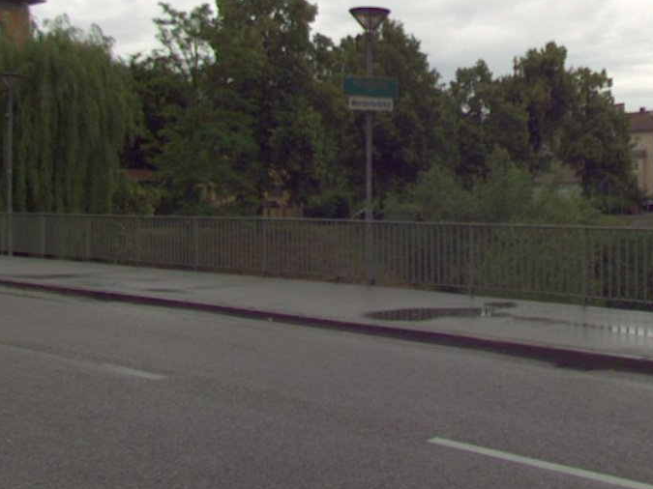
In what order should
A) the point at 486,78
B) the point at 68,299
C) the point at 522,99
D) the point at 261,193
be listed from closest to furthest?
1. the point at 68,299
2. the point at 261,193
3. the point at 486,78
4. the point at 522,99

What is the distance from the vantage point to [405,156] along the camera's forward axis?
181 feet

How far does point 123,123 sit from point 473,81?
31.2 m

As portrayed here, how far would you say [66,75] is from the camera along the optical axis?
35.4 meters

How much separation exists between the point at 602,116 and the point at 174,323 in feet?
230

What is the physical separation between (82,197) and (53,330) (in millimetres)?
27011

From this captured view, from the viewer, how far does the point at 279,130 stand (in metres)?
47.3

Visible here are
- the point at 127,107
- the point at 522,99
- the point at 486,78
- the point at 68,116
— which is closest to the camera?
the point at 68,116

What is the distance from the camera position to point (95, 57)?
3806 cm

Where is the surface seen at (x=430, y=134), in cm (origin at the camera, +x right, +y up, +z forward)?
(637, 645, 5790)

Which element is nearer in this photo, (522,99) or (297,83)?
(297,83)

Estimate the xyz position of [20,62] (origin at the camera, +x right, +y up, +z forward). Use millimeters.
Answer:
(-11617, 6856, 38150)

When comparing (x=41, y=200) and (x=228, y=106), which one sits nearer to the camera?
(x=41, y=200)

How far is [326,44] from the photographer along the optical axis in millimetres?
50130

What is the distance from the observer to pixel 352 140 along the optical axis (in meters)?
54.9

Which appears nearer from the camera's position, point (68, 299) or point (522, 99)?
point (68, 299)

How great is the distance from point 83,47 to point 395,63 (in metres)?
22.9

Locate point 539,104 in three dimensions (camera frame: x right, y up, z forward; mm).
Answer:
(15565, 9873, 68735)

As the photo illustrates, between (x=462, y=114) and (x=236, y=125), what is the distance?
79.6 feet

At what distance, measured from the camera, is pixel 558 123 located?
234 ft

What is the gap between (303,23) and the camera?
1918 inches

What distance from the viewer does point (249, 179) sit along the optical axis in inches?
1889

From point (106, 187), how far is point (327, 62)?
16098 millimetres
